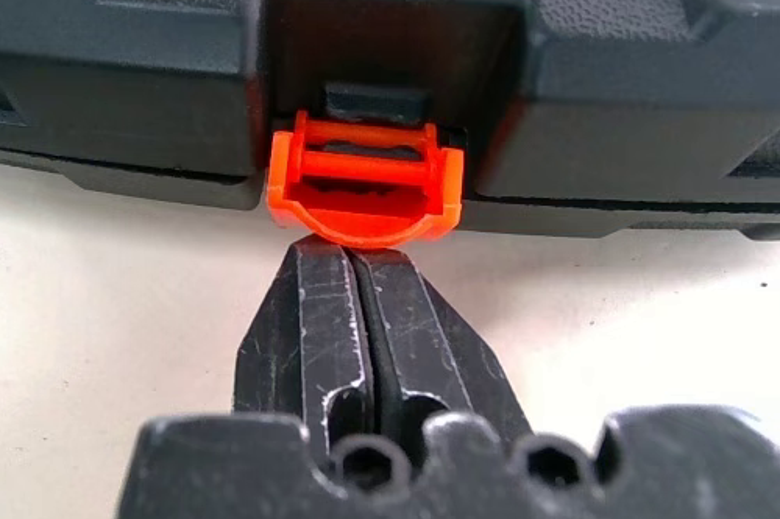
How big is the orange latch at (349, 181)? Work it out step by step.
True span: about 2.6 cm
Edges: (270, 173), (461, 193)
Span in pixels = sqrt((461 - 270)^2 + (193 - 173)^2) = 192 px
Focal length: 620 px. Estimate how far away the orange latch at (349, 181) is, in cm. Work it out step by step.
Distance = focal length * true span / span in pixels = 620 * 2.6 / 192 = 8.4 cm
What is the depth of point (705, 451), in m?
0.05
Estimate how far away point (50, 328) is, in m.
0.13
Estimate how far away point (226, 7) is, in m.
0.07
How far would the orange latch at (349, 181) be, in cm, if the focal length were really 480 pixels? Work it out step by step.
Distance = focal length * true span / span in pixels = 480 * 2.6 / 192 = 6.5 cm
